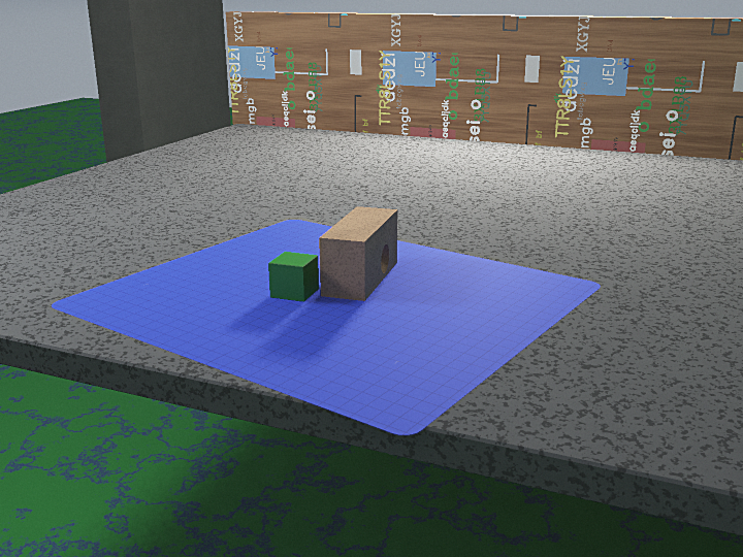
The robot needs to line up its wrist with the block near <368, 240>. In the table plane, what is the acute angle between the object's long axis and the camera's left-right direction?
73 degrees
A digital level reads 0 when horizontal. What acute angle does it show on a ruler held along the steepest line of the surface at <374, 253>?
90 degrees
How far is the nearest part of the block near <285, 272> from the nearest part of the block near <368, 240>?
0.008m
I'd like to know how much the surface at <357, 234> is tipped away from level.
0 degrees
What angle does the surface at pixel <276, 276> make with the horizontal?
90 degrees
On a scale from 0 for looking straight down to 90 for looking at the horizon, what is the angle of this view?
69 degrees
